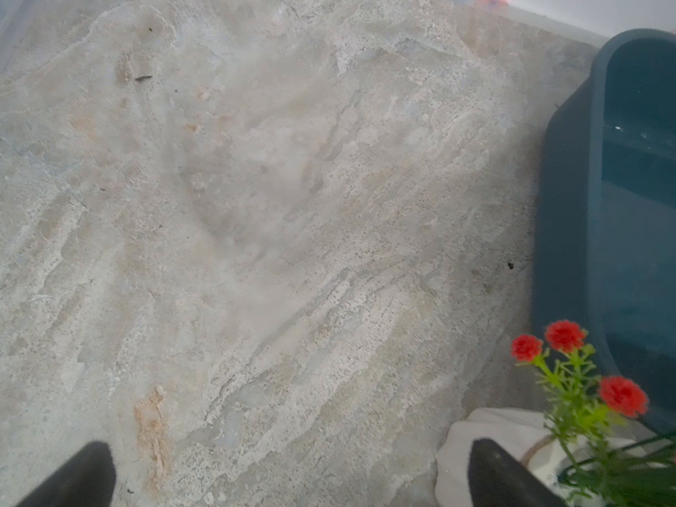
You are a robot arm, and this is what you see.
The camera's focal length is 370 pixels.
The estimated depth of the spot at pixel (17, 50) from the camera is 25.4 cm.
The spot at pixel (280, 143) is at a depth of 28.1 cm.
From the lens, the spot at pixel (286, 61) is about 30.1 cm away.
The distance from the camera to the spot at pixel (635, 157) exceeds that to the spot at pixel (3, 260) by 12.4 cm.
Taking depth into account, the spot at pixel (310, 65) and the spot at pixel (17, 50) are 23.0 cm apart.
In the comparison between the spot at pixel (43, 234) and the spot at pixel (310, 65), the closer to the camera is the spot at pixel (43, 234).
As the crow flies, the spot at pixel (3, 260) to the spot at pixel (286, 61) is 24.9 cm.
